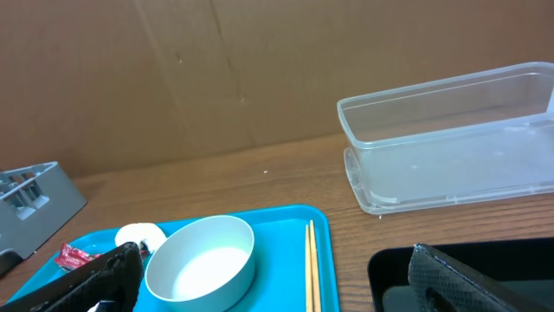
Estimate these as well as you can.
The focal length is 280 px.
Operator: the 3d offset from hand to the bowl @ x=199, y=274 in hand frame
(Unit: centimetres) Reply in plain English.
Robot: In the end effector's own frame, reaching the bowl @ x=199, y=274 takes a move of 9.1 cm left, 20.0 cm down and 17.5 cm forward.
